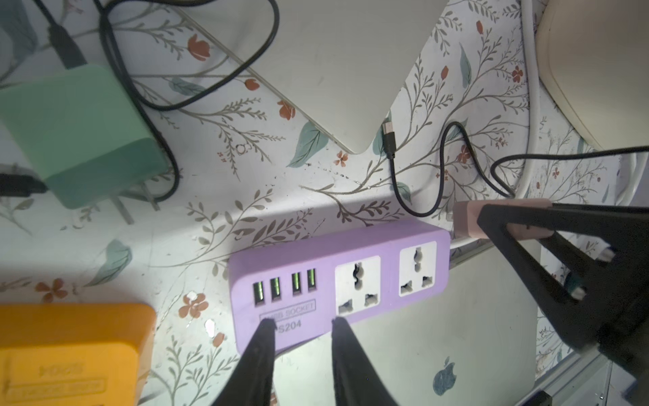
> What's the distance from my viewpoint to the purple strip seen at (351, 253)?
5.5 inches
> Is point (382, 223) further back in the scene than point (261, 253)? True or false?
True
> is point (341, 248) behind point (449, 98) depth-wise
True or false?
False
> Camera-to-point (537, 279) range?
5.1 inches
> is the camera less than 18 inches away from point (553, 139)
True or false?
True
